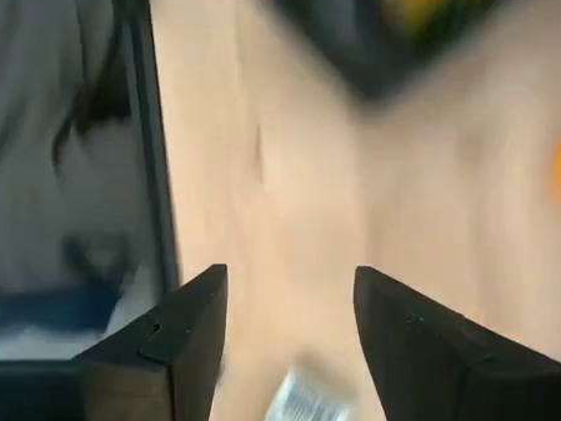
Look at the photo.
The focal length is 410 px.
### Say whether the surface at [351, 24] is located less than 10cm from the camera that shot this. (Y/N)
N

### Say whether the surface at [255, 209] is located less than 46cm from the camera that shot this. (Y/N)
Y

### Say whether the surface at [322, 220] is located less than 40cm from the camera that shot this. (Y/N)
Y

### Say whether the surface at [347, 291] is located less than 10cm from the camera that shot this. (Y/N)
N

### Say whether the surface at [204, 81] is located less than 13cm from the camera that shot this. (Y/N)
N

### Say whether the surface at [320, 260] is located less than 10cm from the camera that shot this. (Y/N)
N

